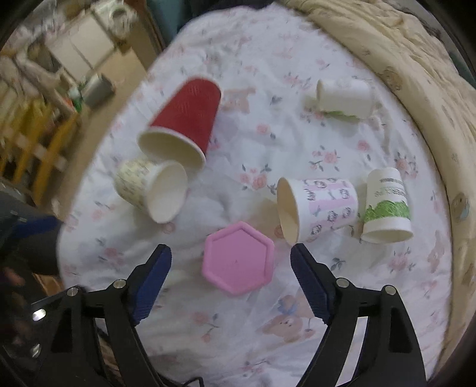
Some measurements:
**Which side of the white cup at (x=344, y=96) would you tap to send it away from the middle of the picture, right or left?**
Left.

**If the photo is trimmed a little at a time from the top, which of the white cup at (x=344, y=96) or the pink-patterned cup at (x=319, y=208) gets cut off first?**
The white cup.

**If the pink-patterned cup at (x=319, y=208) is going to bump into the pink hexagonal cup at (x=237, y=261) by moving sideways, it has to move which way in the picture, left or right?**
Left.

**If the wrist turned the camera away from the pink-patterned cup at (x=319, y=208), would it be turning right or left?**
Left.

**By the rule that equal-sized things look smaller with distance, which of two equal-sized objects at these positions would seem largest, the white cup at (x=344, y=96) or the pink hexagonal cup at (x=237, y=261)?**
The pink hexagonal cup.

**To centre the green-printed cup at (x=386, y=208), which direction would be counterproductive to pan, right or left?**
Left.

